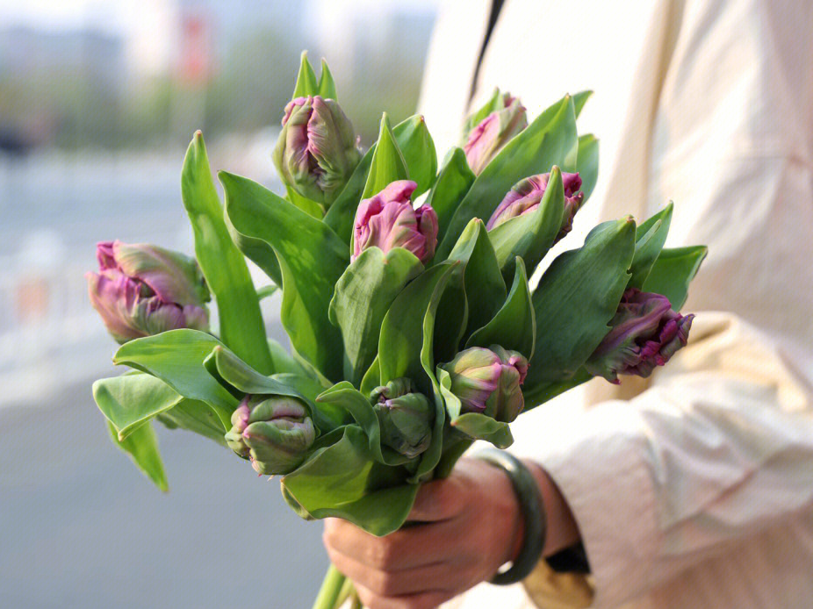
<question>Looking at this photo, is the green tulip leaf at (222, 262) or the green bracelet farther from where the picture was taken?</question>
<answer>the green bracelet</answer>
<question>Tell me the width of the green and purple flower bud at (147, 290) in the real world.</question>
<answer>roughly 5.0 centimeters</answer>
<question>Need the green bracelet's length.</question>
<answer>roughly 7.6 centimeters</answer>
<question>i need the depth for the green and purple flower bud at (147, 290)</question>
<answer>roughly 77.6 centimeters</answer>
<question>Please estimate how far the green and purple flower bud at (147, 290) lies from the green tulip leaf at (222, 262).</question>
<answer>roughly 5.3 centimeters</answer>
